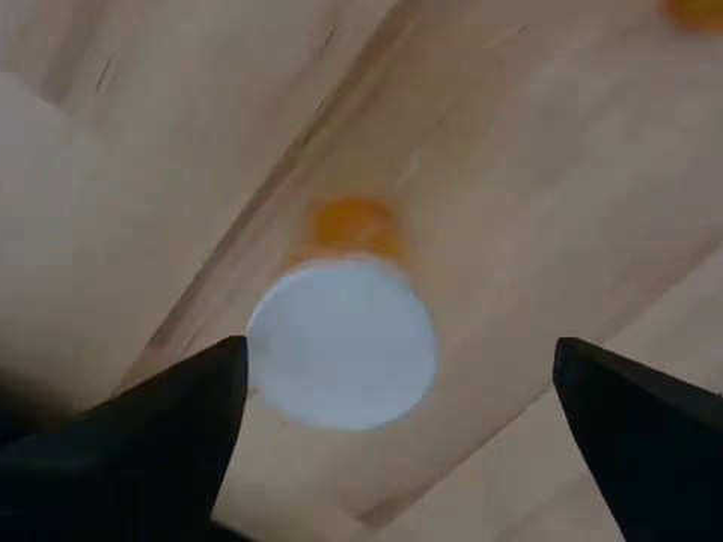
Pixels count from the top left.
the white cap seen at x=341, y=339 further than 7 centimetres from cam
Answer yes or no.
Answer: Yes.
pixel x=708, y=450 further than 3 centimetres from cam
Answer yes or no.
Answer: Yes.
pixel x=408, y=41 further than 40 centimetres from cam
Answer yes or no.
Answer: No.
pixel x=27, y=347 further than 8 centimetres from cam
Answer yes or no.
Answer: Yes.
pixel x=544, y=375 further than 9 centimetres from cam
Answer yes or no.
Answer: Yes.
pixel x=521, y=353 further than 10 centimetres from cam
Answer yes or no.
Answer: Yes.
